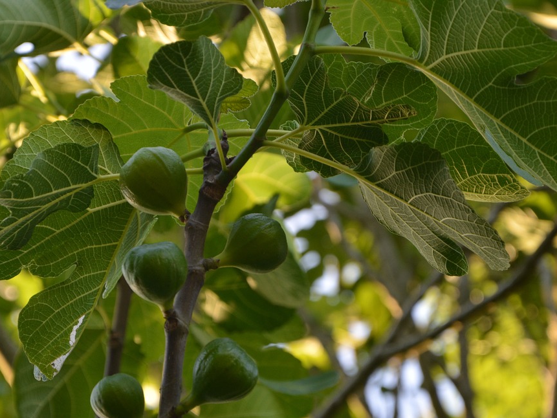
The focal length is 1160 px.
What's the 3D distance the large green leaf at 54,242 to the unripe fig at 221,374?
4.8 inches.
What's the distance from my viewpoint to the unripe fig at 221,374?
24.0 inches.
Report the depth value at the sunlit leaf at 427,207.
23.9 inches.
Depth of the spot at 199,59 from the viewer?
23.3 inches.
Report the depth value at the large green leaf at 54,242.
25.2 inches.
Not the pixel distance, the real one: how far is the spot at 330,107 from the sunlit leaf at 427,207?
2.9 inches.
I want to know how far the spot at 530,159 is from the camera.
23.8 inches.
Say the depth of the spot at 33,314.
25.0 inches.
